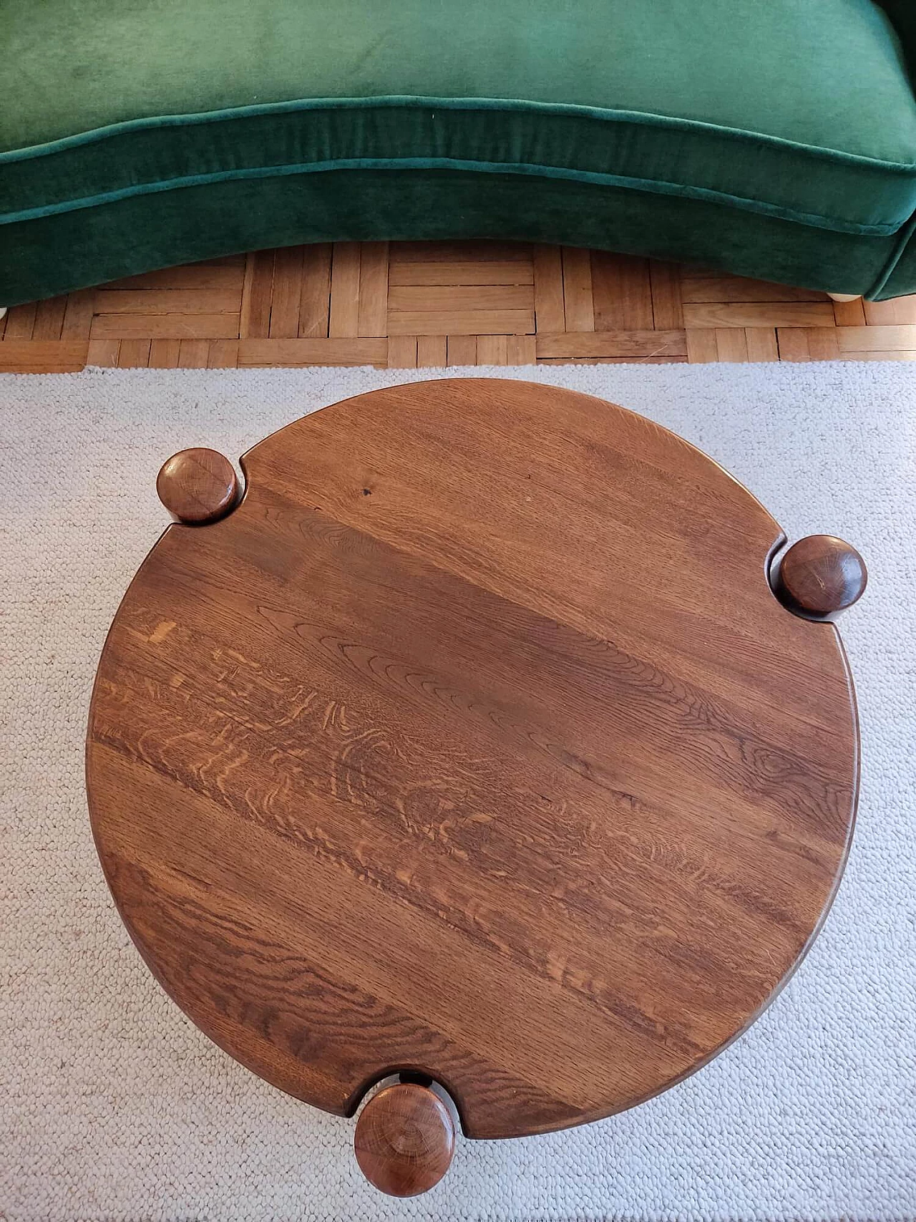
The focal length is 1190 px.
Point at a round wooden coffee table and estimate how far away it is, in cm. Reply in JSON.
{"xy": [471, 758], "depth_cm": 128.5}
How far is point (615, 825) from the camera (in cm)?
126.1
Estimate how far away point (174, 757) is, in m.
1.29
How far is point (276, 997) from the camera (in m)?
1.22
